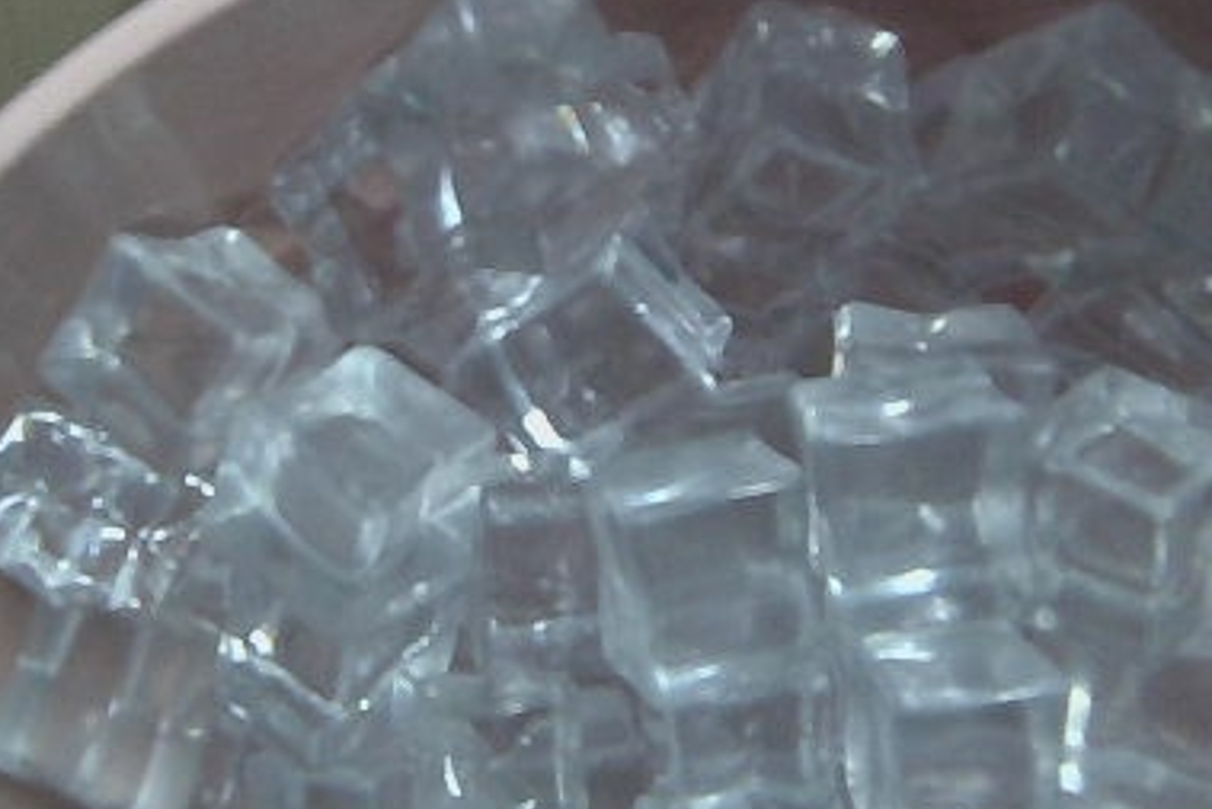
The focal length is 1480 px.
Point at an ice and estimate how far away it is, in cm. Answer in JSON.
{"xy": [193, 324], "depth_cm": 16.3}
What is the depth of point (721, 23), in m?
0.17
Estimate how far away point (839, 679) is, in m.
0.16
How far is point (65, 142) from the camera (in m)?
0.12
